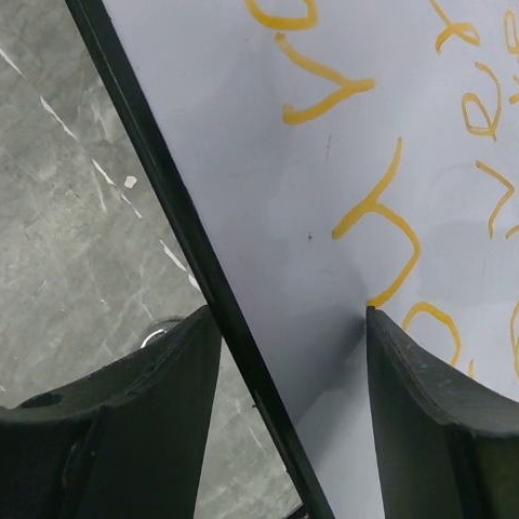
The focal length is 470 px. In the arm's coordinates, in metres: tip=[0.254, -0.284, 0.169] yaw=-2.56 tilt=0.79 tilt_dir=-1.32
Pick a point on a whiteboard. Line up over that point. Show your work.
Whiteboard: at (357, 116)
Going straight down, the gripper lands at: (294, 317)
Offset right in the image ~ 0.023 m
Offset up in the image ~ 0.064 m
Image right, in the arm's axes = (cos(yaw), sin(yaw)) = (cos(-2.56), sin(-2.56)) = (-0.836, -0.549)
Image up, in the arm's axes = (-sin(yaw), cos(yaw)) = (0.549, -0.836)
Move = offset right * image right + offset up * image up = 0.023 * (-0.836, -0.549) + 0.064 * (0.549, -0.836) = (0.016, -0.066) m
Target = tip + move = (0.254, -0.284) + (0.016, -0.066) = (0.270, -0.350) m
Distance to move = sqrt(0.016**2 + (-0.066)**2) = 0.068 m
Lined up already (within 0.02 m)? 0.068 >= 0.02, so no
